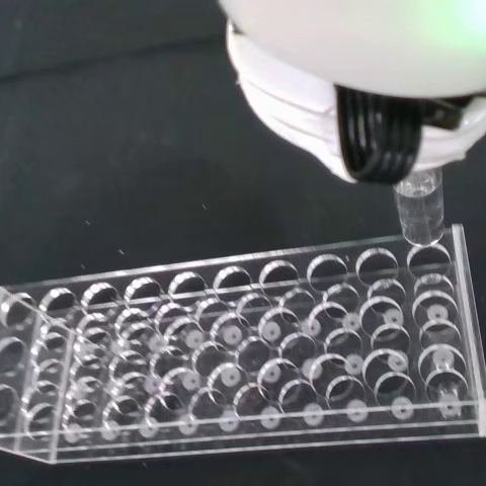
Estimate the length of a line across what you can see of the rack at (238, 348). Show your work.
True size ≈ 11.9 cm
Edges: (223, 258), (235, 451)
Size in the image = √((235 - 223)² + (451 - 258)²) = 193 px
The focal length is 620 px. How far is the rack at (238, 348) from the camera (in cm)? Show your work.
Depth = focal length × true size / size in the image = 620 × 11.9 / 193 = 38.2 cm
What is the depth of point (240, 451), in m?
0.339
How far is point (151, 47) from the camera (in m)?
0.503
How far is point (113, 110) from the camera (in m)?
0.480
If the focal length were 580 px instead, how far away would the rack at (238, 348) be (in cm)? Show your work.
Depth = focal length × true size / size in the image = 580 × 11.9 / 193 = 35.8 cm
